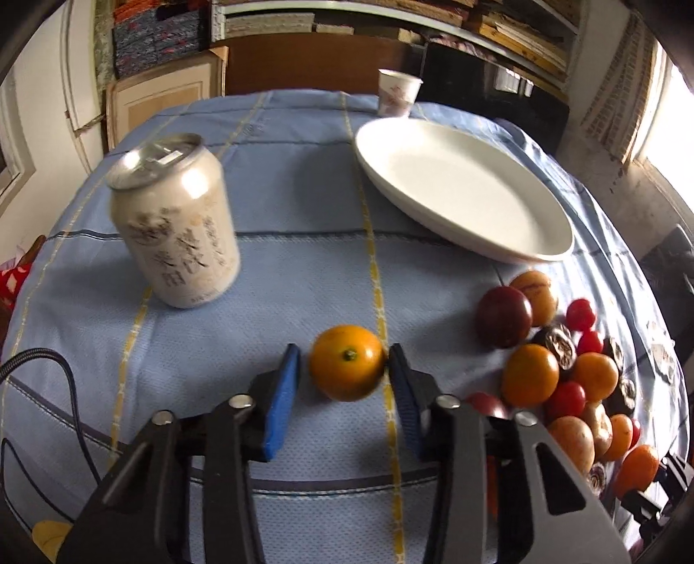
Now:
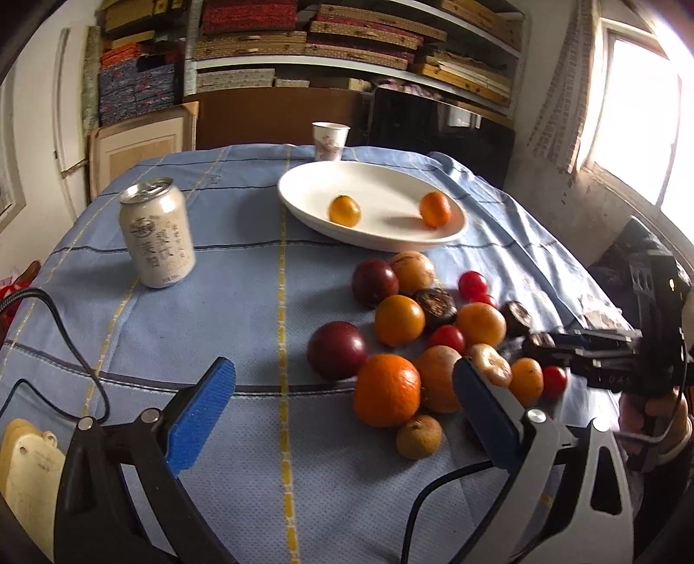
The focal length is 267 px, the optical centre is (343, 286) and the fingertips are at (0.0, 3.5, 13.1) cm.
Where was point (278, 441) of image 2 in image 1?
[392, 544]
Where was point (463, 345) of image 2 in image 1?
[584, 408]
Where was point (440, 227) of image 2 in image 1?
[553, 239]
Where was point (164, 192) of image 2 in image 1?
[188, 163]
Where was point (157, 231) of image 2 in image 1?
[177, 234]
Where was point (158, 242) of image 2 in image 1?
[180, 250]
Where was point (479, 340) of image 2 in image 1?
[595, 400]
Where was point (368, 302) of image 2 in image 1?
[493, 343]
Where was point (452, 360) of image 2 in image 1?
[589, 445]
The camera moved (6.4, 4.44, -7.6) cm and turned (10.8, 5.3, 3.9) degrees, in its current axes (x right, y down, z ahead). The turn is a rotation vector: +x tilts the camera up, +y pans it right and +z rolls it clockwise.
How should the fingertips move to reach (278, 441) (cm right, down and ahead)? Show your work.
In image 1: (392, 544)
Lens distortion: too large to triangulate
Estimated depth: about 13.5 cm
Right of the camera: about -3.8 cm
Down from the camera: about 9.1 cm
From the fingertips = (right, down, depth) - fingertips = (-3.8, 9.1, 13.5) - (0.0, 3.5, 13.1) = (-3.8, 5.6, 0.4) cm
Would closing now pinch that exact spot? no
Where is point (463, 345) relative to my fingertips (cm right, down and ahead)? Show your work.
In image 1: (584, 408)
Lens distortion: too large to triangulate
Estimated depth: about 18.2 cm
Right of the camera: about 9.0 cm
Down from the camera: about 4.5 cm
From the fingertips = (right, down, depth) - fingertips = (9.0, 4.5, 18.2) - (0.0, 3.5, 13.1) = (9.0, 1.0, 5.1) cm
Would closing now pinch that exact spot? no
